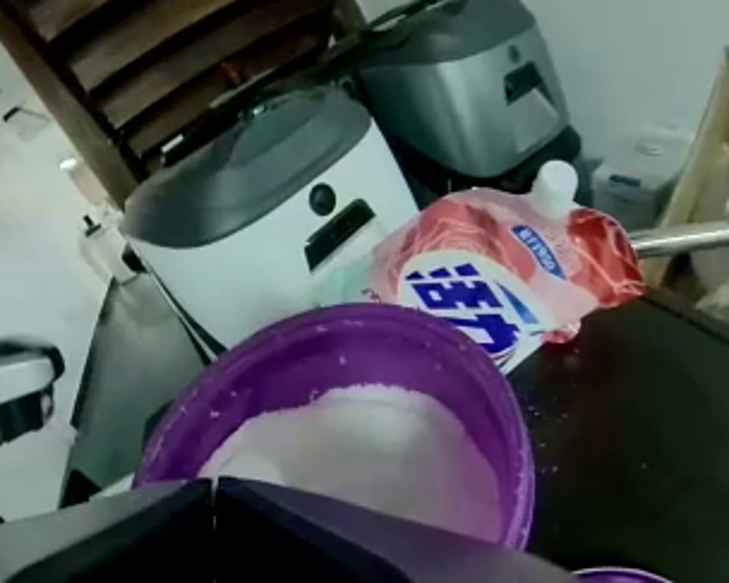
> From the camera's point of view, how much farther is the point at <22, 157> than the point at <147, 243>?
84.6 in
> From the camera's point of view, how much farther is the point at <344, 253> than the point at <173, 219>?
5.2 in
> From the camera's point of view, how much farther is the point at <185, 41> than the point at <540, 217>?
39.0 in
> Where along the depth axis is the point at <368, 365>, counting from the camera?
8.5 in
